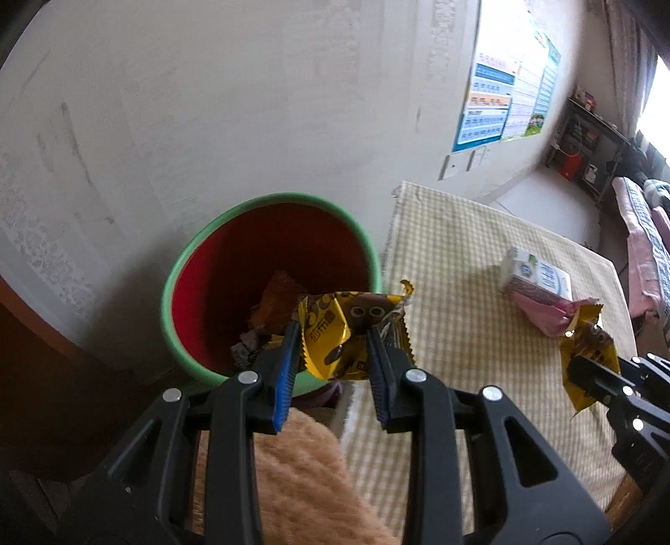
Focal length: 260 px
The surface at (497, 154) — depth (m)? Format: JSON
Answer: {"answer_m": 0.856}
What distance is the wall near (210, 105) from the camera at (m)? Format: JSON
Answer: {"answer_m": 0.249}
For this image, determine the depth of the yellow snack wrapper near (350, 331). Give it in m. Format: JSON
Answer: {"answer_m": 0.108}
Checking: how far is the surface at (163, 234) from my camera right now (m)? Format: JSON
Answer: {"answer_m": 0.327}
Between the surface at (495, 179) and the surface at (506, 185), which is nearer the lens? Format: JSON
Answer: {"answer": "surface at (495, 179)"}
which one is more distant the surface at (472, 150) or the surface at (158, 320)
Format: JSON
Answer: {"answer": "surface at (472, 150)"}
